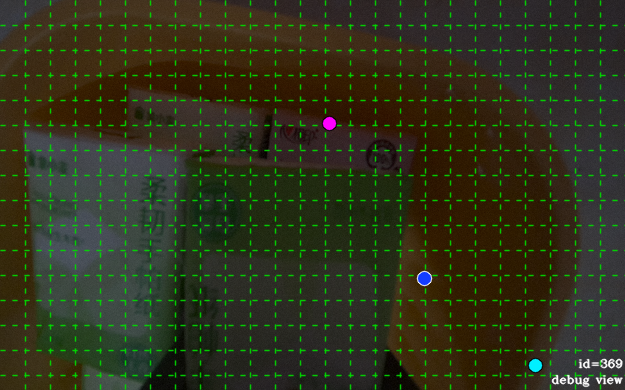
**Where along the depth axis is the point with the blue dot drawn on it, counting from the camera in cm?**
13.8

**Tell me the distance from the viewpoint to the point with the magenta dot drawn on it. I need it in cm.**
10.2

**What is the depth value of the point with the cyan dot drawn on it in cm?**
9.2

